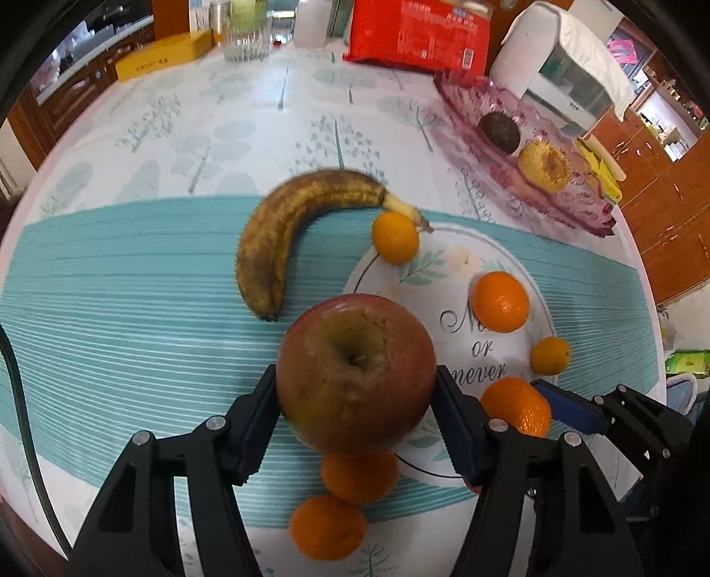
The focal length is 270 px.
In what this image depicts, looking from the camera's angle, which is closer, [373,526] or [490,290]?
[373,526]

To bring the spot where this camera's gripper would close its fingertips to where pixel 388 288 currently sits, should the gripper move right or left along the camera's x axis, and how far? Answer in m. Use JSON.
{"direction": "right", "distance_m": 0.024}

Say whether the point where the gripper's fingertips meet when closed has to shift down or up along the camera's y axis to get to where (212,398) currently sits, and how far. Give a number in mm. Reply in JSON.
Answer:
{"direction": "down", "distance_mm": 22}

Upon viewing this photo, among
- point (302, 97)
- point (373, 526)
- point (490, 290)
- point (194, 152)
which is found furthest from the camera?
point (302, 97)

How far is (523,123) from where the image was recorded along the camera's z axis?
0.933ft

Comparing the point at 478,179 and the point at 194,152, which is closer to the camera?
the point at 194,152

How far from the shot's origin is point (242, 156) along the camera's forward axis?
201 millimetres

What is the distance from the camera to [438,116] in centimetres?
29.0

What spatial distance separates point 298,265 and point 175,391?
11.4 cm

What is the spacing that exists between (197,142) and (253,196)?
10.5 centimetres

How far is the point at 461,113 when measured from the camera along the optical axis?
0.592 feet

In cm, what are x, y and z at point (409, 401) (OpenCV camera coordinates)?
(1.9, 3.3, 8.5)

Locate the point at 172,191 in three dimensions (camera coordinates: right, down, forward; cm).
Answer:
(-15.0, -9.1, 17.7)

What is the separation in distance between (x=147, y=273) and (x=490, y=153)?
276 mm

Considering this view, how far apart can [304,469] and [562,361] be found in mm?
195

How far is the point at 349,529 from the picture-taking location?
0.10 meters

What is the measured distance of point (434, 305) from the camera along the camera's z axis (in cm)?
18.7

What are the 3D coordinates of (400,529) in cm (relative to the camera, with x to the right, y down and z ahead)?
(3.1, 14.7, 12.8)

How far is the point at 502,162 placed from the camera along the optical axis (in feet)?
0.56

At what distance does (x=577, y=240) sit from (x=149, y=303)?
0.46 meters

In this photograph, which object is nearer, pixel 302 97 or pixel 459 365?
pixel 459 365

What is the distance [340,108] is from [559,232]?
30.2cm

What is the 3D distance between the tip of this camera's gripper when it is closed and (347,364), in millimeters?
47

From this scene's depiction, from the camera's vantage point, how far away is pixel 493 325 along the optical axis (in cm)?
17.0

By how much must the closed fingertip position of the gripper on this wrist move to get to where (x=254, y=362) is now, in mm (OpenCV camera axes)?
(-58, 2, 19)

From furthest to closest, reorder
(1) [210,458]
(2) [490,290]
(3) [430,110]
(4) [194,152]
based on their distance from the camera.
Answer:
1. (3) [430,110]
2. (4) [194,152]
3. (2) [490,290]
4. (1) [210,458]

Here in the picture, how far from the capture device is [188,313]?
0.15m
